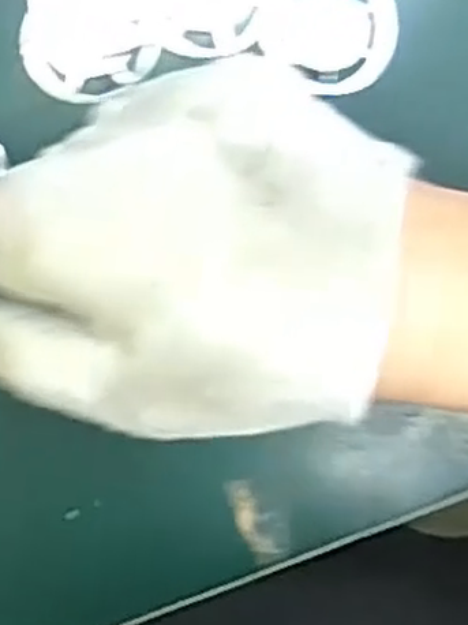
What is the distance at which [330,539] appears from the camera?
0.343m

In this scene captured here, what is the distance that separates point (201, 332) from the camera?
0.720 ft

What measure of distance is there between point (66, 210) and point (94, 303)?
2.2 cm

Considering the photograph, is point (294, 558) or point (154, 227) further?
point (294, 558)

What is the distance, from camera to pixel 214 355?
0.222 meters

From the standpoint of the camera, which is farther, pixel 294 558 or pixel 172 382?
pixel 294 558

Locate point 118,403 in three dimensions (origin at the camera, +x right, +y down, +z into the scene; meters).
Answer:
(-0.028, 0.021, 0.232)

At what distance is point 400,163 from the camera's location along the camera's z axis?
0.250 metres

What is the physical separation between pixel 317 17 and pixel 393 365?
12.2cm

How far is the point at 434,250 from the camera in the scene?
0.233 metres

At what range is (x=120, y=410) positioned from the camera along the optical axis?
0.235 meters

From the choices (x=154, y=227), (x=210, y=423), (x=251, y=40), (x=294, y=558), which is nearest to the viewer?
(x=154, y=227)

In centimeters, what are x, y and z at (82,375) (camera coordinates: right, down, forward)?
(-3.7, 1.5, 23.4)

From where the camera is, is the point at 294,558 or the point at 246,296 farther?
the point at 294,558

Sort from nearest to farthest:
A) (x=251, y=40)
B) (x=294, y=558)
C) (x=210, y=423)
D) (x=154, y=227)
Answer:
(x=154, y=227) → (x=210, y=423) → (x=251, y=40) → (x=294, y=558)

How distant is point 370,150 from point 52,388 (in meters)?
0.100

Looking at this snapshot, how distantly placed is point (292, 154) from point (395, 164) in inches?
1.24

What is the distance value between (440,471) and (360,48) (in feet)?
0.476

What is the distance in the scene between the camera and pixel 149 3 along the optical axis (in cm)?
28.8

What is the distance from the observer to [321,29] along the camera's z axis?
0.298 meters

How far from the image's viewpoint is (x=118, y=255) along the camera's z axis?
21.3 cm

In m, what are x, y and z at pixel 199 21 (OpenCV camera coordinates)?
(-0.010, -0.090, 0.292)
